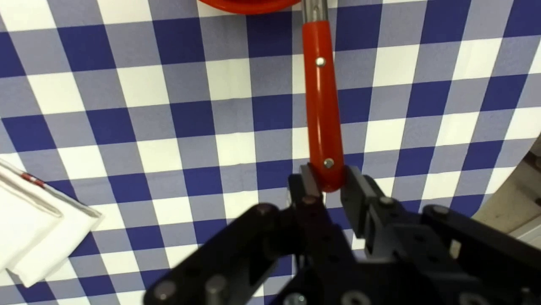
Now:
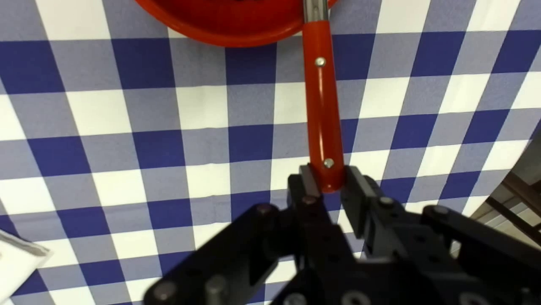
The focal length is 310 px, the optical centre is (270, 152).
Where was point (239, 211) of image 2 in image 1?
[264, 179]
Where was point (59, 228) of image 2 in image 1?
[110, 193]
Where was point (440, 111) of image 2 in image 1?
[454, 77]
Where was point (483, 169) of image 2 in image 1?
[506, 138]
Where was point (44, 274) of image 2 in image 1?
[97, 237]
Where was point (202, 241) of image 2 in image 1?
[232, 209]
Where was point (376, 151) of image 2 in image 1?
[392, 120]
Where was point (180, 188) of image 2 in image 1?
[211, 157]
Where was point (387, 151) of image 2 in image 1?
[403, 119]
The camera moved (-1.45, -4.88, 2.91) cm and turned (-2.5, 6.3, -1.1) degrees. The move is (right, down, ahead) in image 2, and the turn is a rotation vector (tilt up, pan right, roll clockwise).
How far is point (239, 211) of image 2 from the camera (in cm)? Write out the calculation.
In image 1: (264, 179)
Lens distortion: small
Without the rotation = (264, 179) rotated by (2.5, -6.3, 1.1) degrees = (229, 165)
Shift in y = 165 - 211 = -46 px
Pixels from centre = 165 - 152 = 13 px
Depth = (focal length × move down - pixels from centre × move ahead) / shift = (310 × (-4.88) - 13 × 2.91) / (-46) = (-1512.8 - 37.83) / (-46) = -1550.63 / (-46) = 33.7 cm
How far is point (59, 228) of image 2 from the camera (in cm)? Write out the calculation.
In image 1: (110, 193)
Lens distortion: small
Without the rotation = (110, 193) rotated by (2.5, -6.3, 1.1) degrees = (64, 178)
Shift in y = 178 - 228 = -50 px
Pixels from centre = 178 - 152 = 26 px
Depth = (focal length × move down - pixels from centre × move ahead) / shift = (310 × (-4.88) - 26 × 2.91) / (-50) = (-1512.8 - 75.66) / (-50) = -1588.46 / (-50) = 31.8 cm
